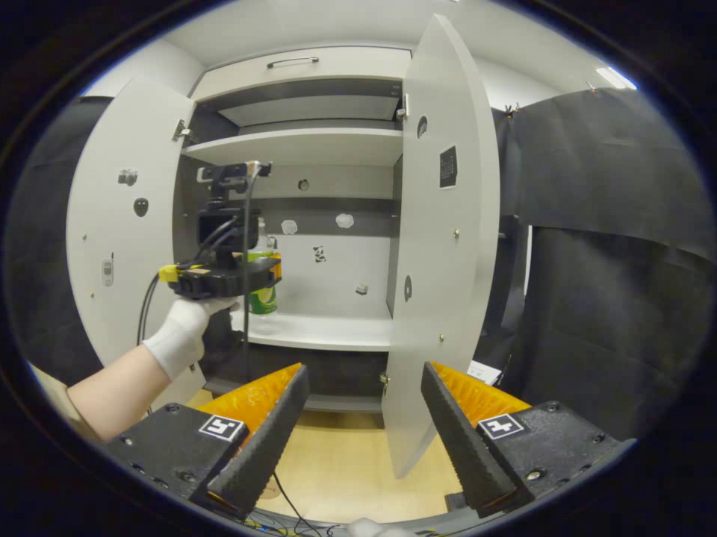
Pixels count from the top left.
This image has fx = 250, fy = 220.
**Question:** How far does pixel (376, 269) lie from the point of view of this shot?
**Answer:** 699 mm

**Question:** distance from camera to pixel (287, 381)?
**Answer:** 121 mm

**Question:** Guess how far pixel (532, 246) is from the lens.
**Answer:** 815 mm

